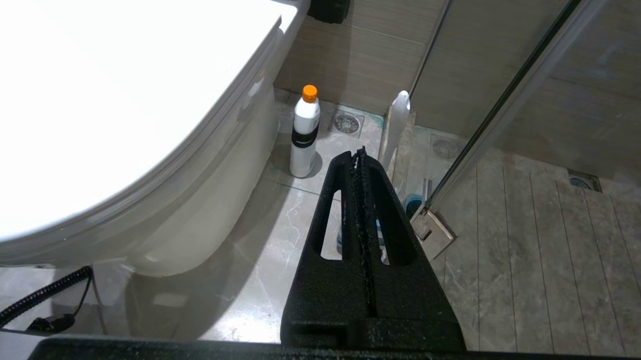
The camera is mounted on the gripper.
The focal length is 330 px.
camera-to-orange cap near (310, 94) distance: 70.7cm.
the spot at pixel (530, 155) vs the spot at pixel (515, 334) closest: The spot at pixel (515, 334).
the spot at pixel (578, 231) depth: 87.9cm.
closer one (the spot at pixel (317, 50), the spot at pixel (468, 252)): The spot at pixel (468, 252).
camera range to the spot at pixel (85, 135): 37.6cm.
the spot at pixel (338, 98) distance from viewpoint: 106.5cm.
